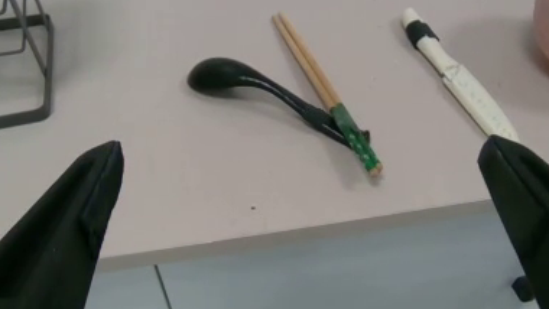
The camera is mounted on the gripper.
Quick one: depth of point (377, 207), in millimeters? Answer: 317 mm, roughly.
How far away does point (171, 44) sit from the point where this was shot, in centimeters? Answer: Roughly 45.6 cm.
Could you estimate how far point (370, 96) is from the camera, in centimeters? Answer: Maybe 40.3 cm.
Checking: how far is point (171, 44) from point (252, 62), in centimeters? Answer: Close to 8.4 cm.
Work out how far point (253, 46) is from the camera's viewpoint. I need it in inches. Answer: Approximately 17.8 in.
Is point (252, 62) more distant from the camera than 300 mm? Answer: yes
